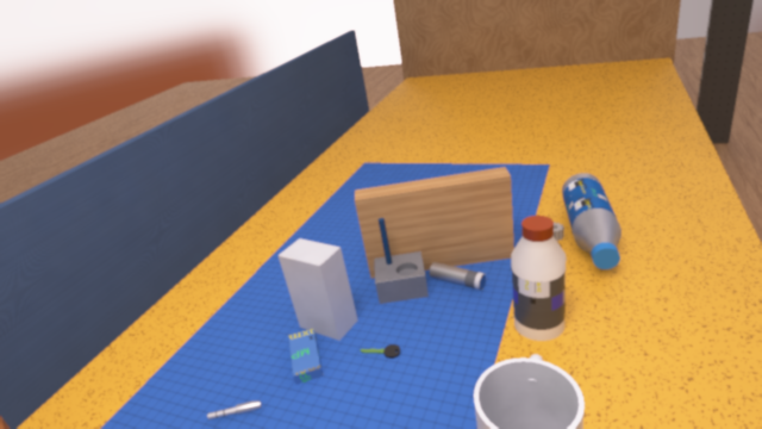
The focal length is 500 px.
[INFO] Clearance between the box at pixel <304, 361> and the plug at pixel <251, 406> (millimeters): 39
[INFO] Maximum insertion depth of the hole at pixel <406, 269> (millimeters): 9
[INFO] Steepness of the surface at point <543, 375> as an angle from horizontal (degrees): 90
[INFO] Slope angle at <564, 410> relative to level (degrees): 90
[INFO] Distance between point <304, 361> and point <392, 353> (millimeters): 96
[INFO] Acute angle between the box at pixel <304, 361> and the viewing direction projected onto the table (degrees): 9
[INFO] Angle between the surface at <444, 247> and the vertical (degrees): 0
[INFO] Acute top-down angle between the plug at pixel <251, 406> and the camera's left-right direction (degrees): 9
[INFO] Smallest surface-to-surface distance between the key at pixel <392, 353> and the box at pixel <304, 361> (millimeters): 45
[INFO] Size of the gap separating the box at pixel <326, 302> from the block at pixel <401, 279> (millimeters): 38
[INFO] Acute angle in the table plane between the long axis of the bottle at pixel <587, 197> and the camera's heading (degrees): 15
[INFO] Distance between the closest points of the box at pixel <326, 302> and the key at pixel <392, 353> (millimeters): 32
